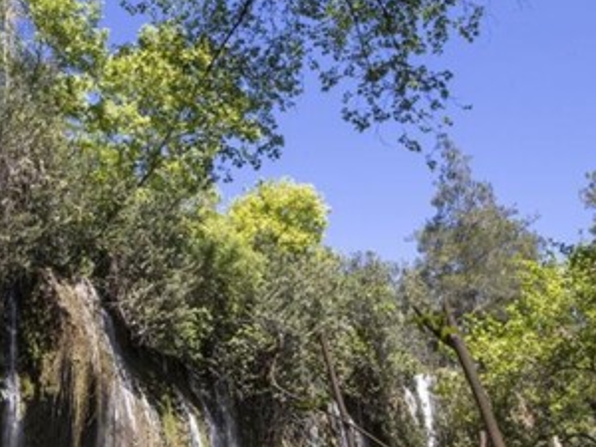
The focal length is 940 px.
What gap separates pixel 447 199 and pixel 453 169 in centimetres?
164

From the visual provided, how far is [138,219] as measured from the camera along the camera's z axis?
20.6 m

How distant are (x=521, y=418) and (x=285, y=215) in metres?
22.0

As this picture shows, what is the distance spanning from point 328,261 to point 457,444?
6168 mm

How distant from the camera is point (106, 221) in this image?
792 inches

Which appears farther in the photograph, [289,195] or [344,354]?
[289,195]

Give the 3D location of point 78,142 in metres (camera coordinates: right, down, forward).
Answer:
(-5.13, -1.93, 21.67)

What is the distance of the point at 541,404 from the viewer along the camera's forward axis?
1931cm

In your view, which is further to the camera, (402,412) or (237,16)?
(402,412)

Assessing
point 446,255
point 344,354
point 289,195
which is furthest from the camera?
point 446,255

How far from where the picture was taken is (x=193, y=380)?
21.7 metres

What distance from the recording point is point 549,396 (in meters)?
18.6

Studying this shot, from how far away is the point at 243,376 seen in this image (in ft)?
73.6

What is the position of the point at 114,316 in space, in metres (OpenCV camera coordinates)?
(-3.95, 2.00, 19.86)

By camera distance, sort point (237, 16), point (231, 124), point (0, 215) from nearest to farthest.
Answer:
point (237, 16) < point (231, 124) < point (0, 215)

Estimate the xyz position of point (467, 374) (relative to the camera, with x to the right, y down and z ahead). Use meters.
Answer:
(0.20, 0.18, 1.17)

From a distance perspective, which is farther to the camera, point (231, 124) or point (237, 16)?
point (231, 124)

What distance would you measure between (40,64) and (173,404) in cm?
783

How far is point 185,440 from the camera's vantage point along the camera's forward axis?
1973 centimetres

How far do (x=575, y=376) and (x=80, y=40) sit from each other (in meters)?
14.2

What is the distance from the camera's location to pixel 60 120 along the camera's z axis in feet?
63.3

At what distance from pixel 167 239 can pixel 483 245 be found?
33615mm

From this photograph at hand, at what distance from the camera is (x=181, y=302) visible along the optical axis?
20400 mm
